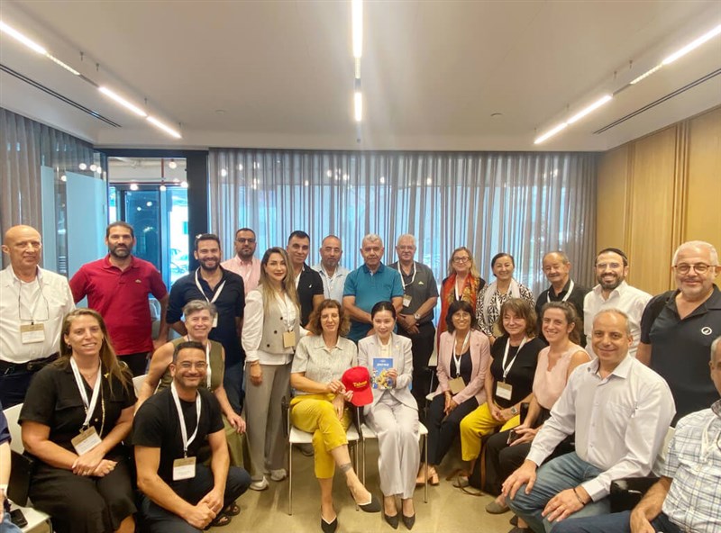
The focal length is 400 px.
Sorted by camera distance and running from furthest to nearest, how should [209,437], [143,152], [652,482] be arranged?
1. [143,152]
2. [209,437]
3. [652,482]

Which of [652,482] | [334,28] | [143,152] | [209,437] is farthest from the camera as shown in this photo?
[143,152]

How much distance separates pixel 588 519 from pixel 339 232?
172 inches

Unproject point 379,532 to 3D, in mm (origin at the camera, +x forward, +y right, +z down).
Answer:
(2320, 113, 1555)

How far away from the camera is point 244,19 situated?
2.54 meters

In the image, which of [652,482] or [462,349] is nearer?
[652,482]

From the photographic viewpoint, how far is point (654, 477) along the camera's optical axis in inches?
67.8

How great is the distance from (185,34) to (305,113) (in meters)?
1.74

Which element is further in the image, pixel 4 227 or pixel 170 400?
pixel 4 227

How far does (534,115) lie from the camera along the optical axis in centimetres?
443

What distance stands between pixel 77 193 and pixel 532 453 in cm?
541

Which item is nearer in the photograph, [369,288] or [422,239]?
[369,288]

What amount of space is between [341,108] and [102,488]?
12.1ft

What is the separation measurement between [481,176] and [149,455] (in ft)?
16.7

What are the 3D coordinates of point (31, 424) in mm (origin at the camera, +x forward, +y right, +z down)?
(1831, -1514, 729)

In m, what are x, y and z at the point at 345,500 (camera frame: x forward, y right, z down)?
(2.64, -0.10, 1.55)

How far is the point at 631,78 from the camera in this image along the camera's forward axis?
3244 mm

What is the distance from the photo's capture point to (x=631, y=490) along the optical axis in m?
1.68

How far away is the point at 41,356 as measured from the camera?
2.37 metres

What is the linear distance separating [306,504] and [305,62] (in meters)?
3.21

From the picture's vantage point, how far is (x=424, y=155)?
555 cm

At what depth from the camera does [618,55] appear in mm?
3037

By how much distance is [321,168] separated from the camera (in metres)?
5.55
